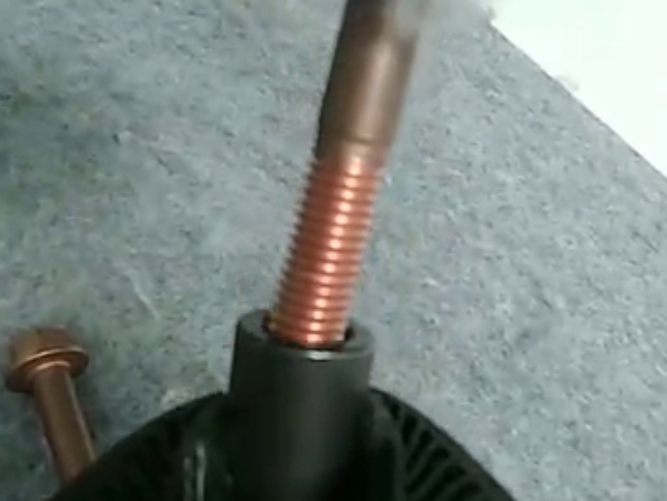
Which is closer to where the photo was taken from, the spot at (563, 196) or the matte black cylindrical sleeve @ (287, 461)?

The matte black cylindrical sleeve @ (287, 461).

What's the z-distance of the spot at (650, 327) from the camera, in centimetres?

Roughly 35.7 cm.

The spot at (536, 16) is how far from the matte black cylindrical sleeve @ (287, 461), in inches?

Roughly 16.2 in.

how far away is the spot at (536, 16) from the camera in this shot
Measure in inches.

Roughly 18.8 in.

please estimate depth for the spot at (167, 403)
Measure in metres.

Roughly 0.232 m.

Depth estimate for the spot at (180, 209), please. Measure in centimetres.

Roughly 28.1 cm.

